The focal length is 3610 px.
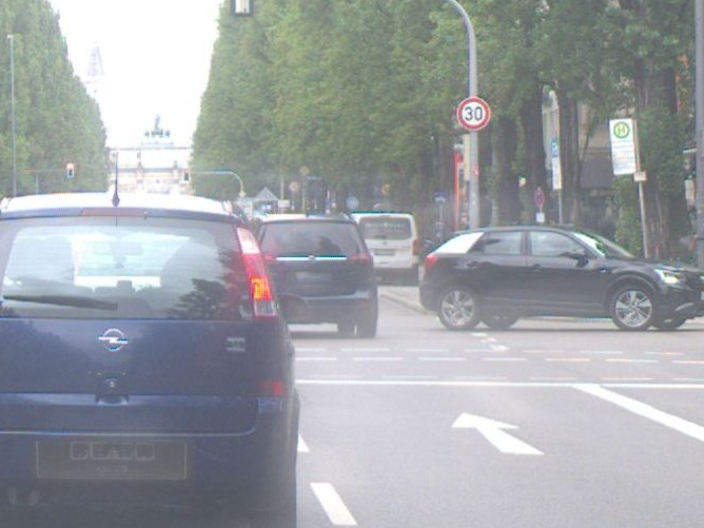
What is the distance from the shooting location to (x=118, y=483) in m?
15.3

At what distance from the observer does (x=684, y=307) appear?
51.1 meters

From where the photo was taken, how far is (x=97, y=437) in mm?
15350

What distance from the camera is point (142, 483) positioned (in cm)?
1530

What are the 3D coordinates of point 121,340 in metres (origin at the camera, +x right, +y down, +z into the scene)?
(-0.98, 0.33, 15.38)

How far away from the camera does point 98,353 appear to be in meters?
15.3

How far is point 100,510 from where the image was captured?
51.2ft

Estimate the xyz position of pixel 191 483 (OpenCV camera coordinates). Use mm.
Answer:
(-682, 923, 15316)

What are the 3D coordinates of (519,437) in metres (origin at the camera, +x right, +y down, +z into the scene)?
(1.15, 1.20, 25.18)

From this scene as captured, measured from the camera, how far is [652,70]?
7688cm

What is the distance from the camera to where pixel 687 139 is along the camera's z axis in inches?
2918

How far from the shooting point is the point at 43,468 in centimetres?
1532
